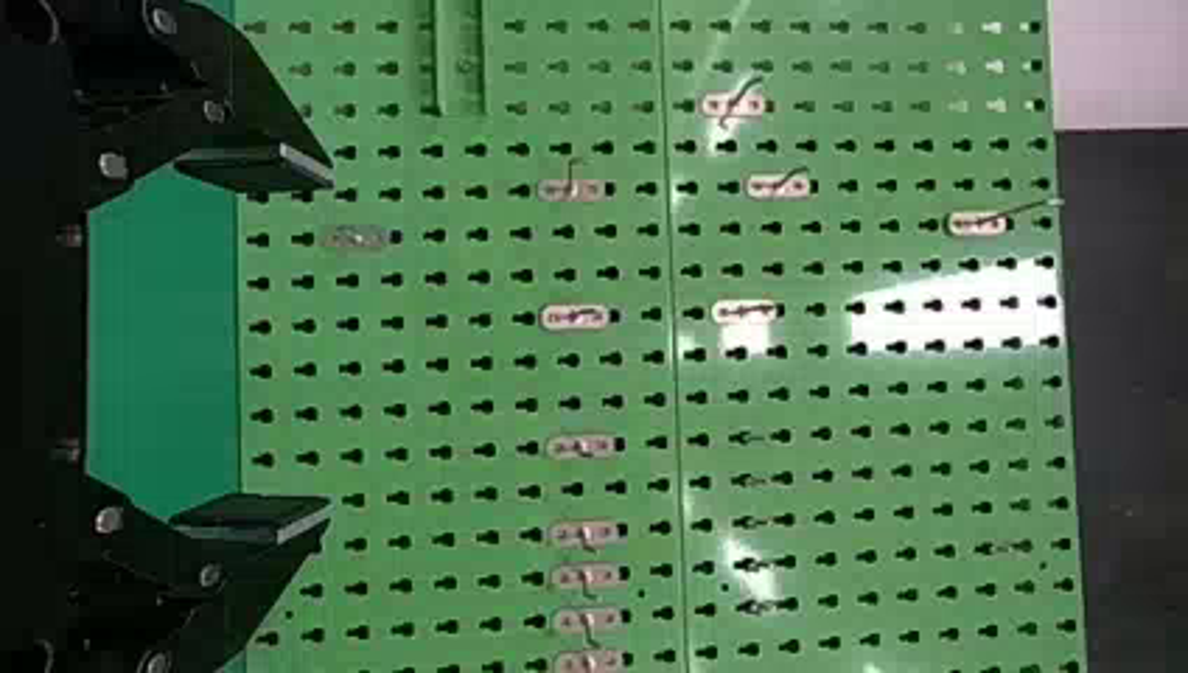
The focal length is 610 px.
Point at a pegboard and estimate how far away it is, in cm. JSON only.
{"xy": [805, 377], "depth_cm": 81.1}
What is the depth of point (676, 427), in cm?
79.4
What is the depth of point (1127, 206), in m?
1.18
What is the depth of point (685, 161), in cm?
82.2
